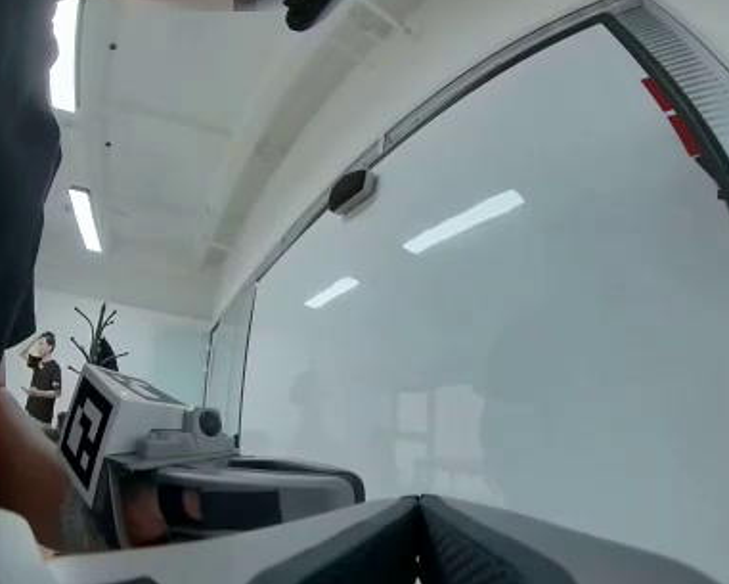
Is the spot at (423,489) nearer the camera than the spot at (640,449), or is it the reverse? The spot at (640,449)
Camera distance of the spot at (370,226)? 53.7 centimetres
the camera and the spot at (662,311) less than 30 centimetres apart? Yes
